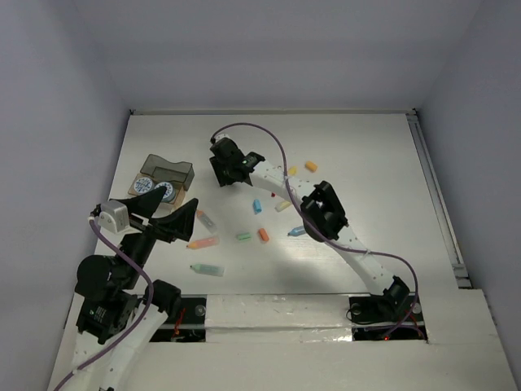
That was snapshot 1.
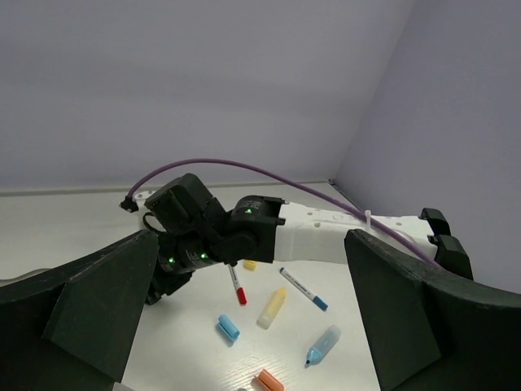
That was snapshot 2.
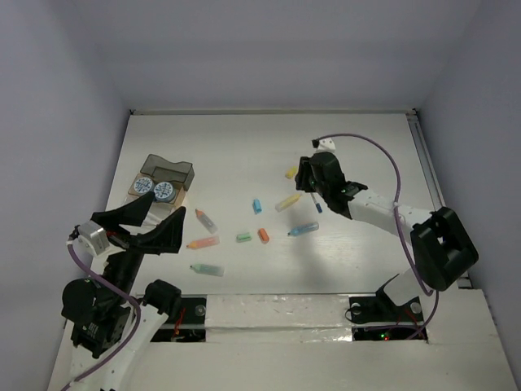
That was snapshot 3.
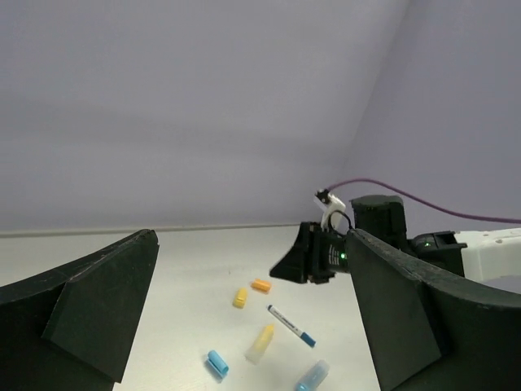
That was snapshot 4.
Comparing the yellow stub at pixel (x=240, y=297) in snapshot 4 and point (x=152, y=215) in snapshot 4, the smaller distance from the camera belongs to the yellow stub at pixel (x=240, y=297) in snapshot 4.
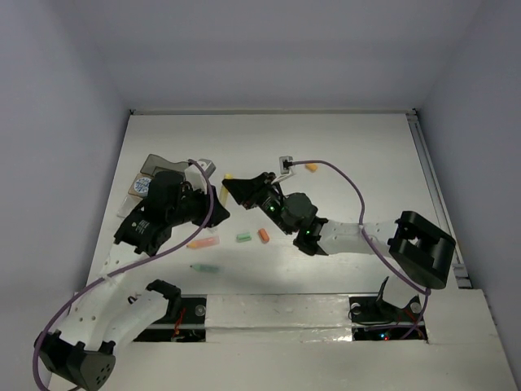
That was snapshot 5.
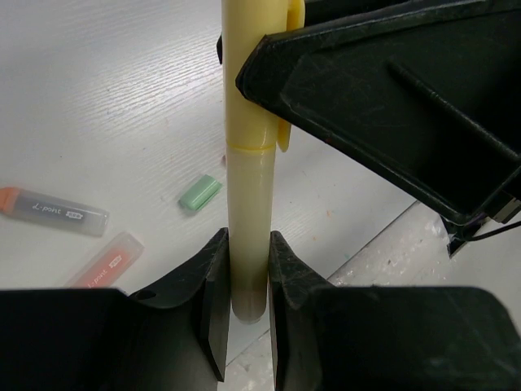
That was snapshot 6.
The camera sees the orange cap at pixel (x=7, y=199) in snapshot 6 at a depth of 0.264 m.
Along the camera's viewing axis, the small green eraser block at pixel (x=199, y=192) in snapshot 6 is 0.324 m out.
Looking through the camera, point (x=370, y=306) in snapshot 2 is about 0.119 m away.
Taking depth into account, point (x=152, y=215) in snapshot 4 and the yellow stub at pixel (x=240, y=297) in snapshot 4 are 0.354 m apart.
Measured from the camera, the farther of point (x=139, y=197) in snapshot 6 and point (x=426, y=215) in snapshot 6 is point (x=426, y=215) in snapshot 6.
